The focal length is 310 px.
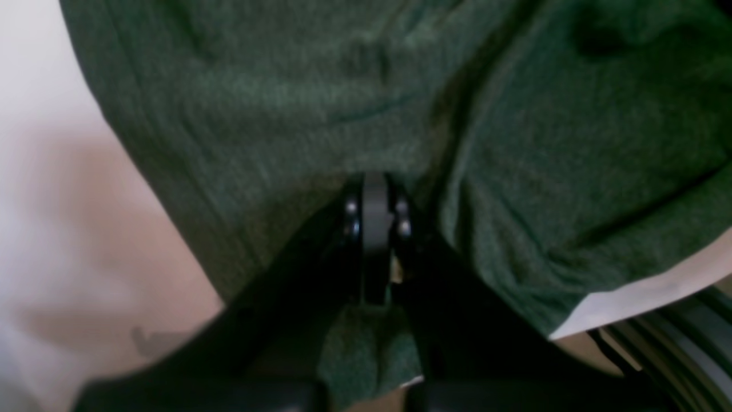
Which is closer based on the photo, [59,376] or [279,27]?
[279,27]

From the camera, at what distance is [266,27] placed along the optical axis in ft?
0.319

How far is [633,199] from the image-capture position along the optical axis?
0.397ft

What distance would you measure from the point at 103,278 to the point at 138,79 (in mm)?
81

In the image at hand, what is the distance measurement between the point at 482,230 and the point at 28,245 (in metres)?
0.179

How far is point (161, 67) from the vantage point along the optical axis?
0.101 metres

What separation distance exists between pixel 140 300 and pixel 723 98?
23.7 cm

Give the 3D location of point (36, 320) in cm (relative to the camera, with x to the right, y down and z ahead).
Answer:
(-14.7, 4.9, 13.3)

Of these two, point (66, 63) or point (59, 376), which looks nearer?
point (66, 63)

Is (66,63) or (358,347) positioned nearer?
(66,63)

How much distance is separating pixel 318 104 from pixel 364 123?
0.018m

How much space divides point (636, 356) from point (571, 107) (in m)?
0.237

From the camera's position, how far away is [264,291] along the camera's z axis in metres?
0.067

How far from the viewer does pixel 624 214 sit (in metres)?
0.123

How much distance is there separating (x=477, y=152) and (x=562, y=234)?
4.9 cm

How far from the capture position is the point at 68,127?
0.341 ft

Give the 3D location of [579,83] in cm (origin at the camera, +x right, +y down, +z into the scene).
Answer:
(7.5, -4.5, 11.1)

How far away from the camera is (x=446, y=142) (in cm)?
11.6

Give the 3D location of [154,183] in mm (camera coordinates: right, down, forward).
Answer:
(-78, -9, 111)

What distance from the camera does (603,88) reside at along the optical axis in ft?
0.365

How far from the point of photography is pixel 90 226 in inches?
4.59
